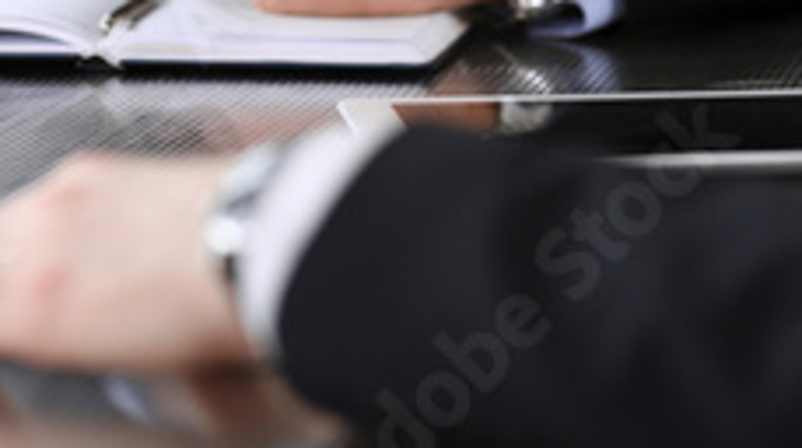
In this photo, of the tablet computer and the wristwatch at (239, 204), the one closer to the camera is the wristwatch.
In the depth comparison of the shirt cuff at (292, 225) and the open notebook, the closer one is the shirt cuff.
